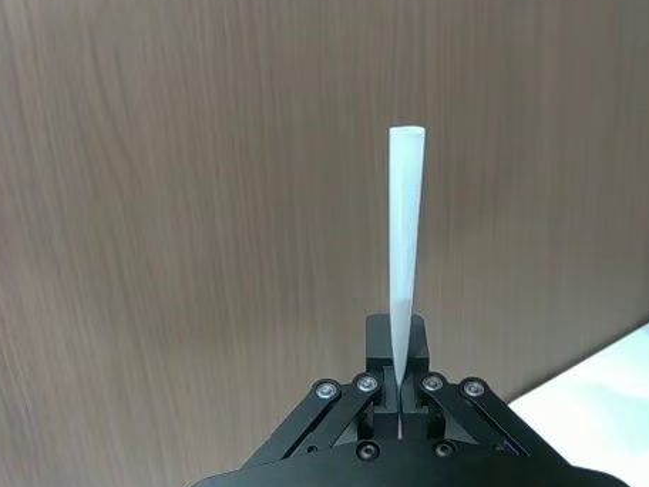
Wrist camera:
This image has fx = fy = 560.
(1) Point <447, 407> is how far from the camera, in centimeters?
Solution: I'd estimate 13.7 cm.
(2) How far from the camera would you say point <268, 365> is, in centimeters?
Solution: Approximately 40.0 cm.
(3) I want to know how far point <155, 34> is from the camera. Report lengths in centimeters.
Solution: About 30.0 cm.
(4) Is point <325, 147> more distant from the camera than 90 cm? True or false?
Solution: False.
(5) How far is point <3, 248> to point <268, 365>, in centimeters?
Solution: Somewhere around 18.1 cm.
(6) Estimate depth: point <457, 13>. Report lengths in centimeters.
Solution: That's 39.5 cm.
